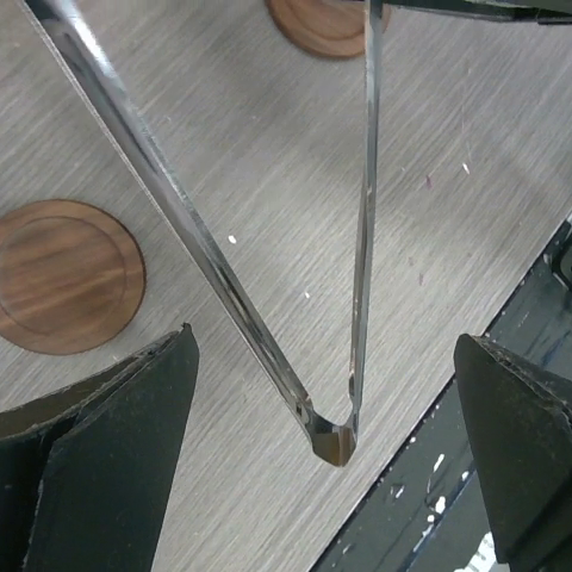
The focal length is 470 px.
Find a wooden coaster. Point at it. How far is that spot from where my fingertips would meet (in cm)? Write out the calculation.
Where the fingertips would meet: pixel (329, 346), depth ≈ 14.9 cm
Wooden coaster: pixel (56, 268), depth ≈ 26.7 cm
Forward = object depth − fingertip depth = 26.7 − 14.9 = 11.8 cm
Right of the fingertips ≈ -16.0 cm
Down from the fingertips ≈ -3.0 cm
Total distance = √(forward² + right² + down²) = √(11.8² + (-16.0)² + (-3.0)²) = 20.1 cm
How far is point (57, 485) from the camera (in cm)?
7.2
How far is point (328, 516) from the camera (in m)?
0.329
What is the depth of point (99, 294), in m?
0.275
